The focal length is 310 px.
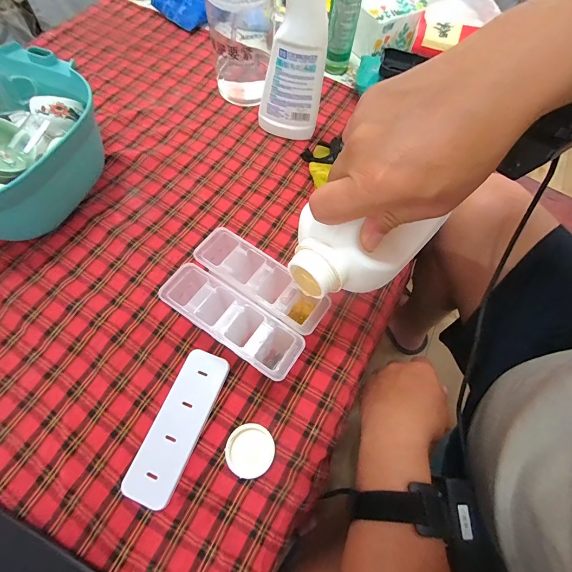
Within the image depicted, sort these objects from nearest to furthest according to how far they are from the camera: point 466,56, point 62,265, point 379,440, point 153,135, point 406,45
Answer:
point 466,56 → point 379,440 → point 62,265 → point 153,135 → point 406,45

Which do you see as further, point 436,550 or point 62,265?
point 62,265

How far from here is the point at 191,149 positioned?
479mm

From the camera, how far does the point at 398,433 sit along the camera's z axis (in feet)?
0.96

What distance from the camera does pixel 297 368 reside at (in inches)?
13.70

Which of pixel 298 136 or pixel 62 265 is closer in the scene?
pixel 62 265

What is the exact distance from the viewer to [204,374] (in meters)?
0.33

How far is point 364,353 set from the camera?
1.200 ft

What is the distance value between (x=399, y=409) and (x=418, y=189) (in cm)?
22.8

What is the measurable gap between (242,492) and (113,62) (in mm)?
721

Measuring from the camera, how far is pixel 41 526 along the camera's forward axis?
10.88 inches

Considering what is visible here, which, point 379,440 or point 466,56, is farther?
point 379,440

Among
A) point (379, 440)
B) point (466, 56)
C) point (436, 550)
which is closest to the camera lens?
point (466, 56)

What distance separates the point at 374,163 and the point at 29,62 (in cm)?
48.5

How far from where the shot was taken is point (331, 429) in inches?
12.99

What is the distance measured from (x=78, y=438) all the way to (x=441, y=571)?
1.118ft

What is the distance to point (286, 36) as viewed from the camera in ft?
1.22

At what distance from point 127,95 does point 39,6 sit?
870mm

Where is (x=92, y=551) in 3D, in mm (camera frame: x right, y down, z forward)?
(-172, 236, 273)

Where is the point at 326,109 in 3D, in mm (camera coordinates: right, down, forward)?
(70, -306, 532)

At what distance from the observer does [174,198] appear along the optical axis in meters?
0.44

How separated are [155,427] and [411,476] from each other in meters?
0.25

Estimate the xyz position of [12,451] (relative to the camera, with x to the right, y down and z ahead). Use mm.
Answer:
(-271, 164, 304)
